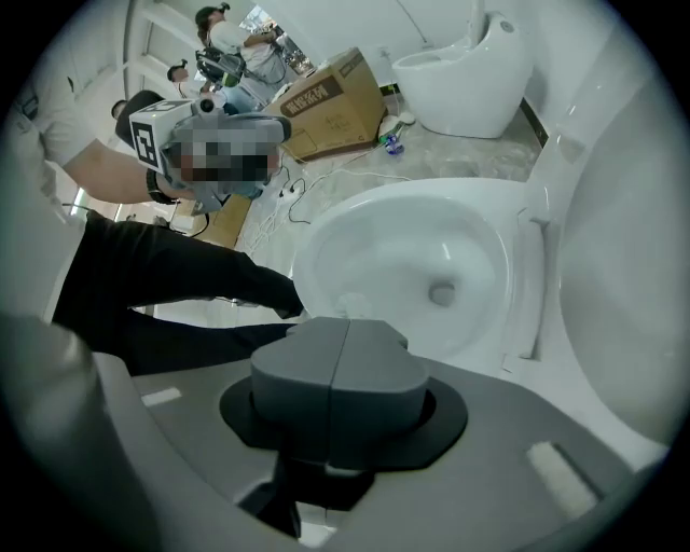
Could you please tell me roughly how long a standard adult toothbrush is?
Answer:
About 19 centimetres.
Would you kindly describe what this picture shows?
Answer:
A wide-angle view past a grey gripper shows an open white toilet, with a person in dark trousers holding a device on the left and a cardboard box, cables, another white toilet and more people in the background.
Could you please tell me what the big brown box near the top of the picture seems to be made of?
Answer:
It seems to be made of cardboard.
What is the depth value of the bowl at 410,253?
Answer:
0.401 meters
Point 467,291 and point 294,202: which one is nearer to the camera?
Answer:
Point 467,291
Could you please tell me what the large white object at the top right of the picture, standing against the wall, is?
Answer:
It is a white toilet.
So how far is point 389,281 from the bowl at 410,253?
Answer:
0.098 meters
